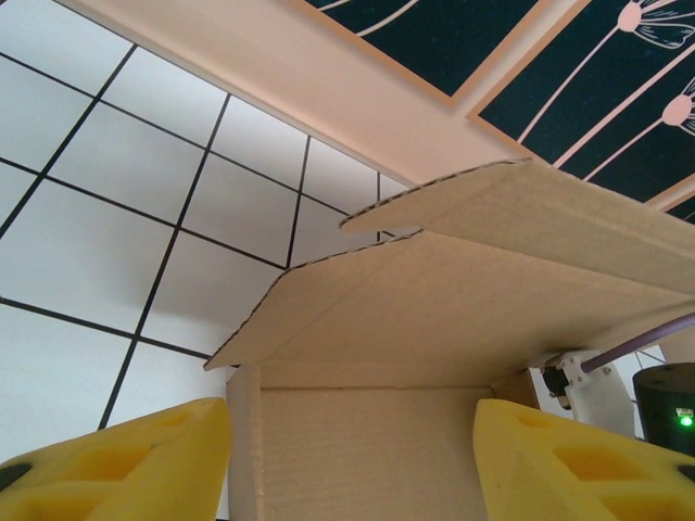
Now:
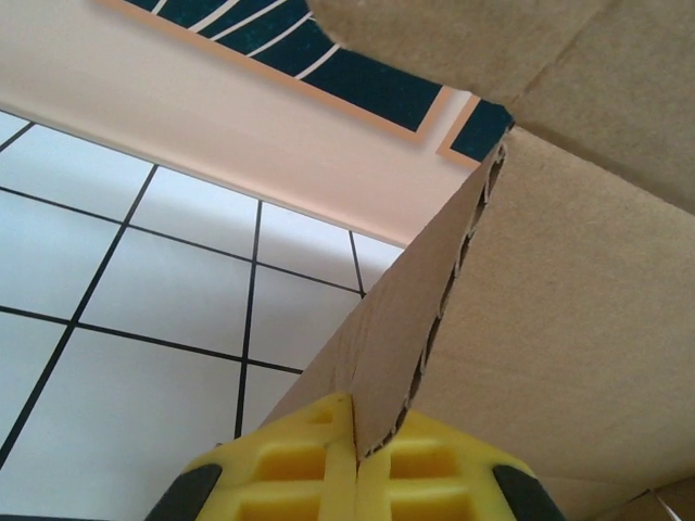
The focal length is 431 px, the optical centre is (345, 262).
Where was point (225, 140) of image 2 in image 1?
[287, 77]
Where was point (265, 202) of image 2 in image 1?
[313, 138]
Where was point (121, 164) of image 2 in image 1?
[202, 91]
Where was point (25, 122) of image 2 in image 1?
[130, 44]
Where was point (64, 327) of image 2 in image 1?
[172, 229]
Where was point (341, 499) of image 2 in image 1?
on the gripper
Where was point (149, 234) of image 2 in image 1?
[224, 161]
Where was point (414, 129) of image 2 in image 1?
[450, 94]
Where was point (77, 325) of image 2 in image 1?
[180, 228]
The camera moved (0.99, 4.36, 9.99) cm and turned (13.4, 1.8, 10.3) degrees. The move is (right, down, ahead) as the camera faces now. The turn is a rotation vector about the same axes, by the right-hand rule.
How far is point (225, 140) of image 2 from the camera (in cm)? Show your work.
Match in image 1: (287, 77)
Lens distortion: small
Corrected for the turn = (287, 77) rotated by (-13.4, -1.8, -10.3) degrees = (256, 200)
Shift in y = 200 - 140 = 60 px
Pixels from centre = 200 - 262 = -62 px
Depth = (focal length * move down - pixels from centre * move ahead) / shift = (431 * 4.36 - (-62) * 9.99) / 60 = (1879.16 - (-619.38)) / 60 = 2498.54 / 60 = 41.6 cm
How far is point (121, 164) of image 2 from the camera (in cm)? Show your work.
Match in image 1: (202, 91)
Lens distortion: small
Corrected for the turn = (202, 91) rotated by (-13.4, -1.8, -10.3) degrees = (177, 225)
Shift in y = 225 - 164 = 61 px
Pixels from centre = 225 - 262 = -37 px
Depth = (focal length * move down - pixels from centre * move ahead) / shift = (431 * 4.36 - (-37) * 9.99) / 61 = (1879.16 - (-369.63)) / 61 = 2248.79 / 61 = 36.9 cm
